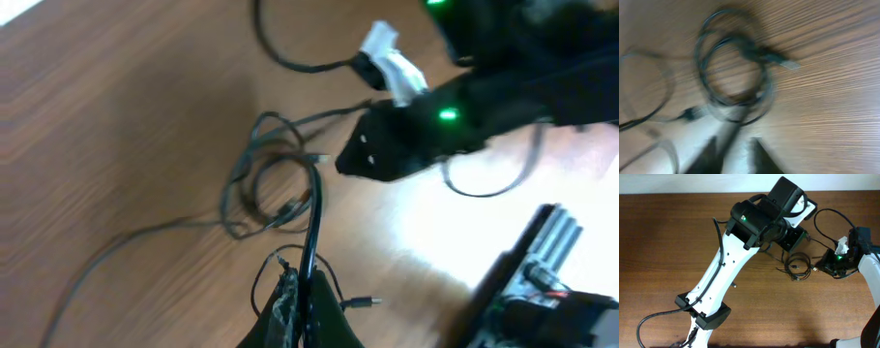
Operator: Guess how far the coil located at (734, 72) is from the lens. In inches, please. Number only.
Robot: 7.6
